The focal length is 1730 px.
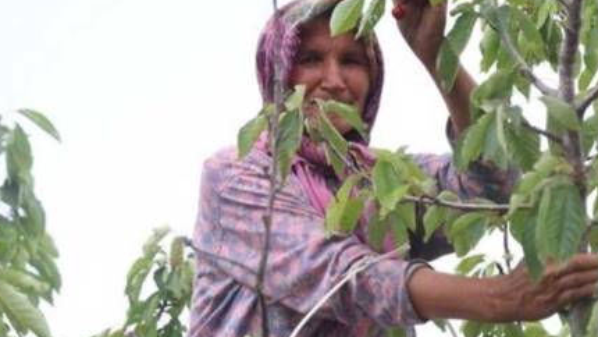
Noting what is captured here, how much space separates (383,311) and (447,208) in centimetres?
28

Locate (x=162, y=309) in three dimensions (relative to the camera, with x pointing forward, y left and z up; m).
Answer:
(4.79, 0.38, -0.39)

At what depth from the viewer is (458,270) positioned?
10.9 feet

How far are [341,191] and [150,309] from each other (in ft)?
6.03

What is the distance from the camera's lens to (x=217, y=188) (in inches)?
128

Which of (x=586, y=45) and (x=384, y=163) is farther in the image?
(x=586, y=45)

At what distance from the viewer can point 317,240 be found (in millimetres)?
3018

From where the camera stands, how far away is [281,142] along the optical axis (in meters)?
2.77

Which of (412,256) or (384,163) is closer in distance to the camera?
(384,163)

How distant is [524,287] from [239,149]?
20.1 inches

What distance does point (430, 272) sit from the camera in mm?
2901

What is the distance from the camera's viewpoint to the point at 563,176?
2.64m

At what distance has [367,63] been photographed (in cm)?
347

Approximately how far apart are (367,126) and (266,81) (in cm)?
23

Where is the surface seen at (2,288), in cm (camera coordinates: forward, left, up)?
(258, 44, -18)

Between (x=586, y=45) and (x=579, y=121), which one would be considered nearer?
(x=579, y=121)

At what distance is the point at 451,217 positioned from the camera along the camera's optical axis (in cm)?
318

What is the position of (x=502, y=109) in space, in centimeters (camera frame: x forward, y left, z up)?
(279, -33, 10)

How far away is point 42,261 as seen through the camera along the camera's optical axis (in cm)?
518

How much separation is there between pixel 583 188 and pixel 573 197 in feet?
0.39

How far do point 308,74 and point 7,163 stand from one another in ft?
2.72
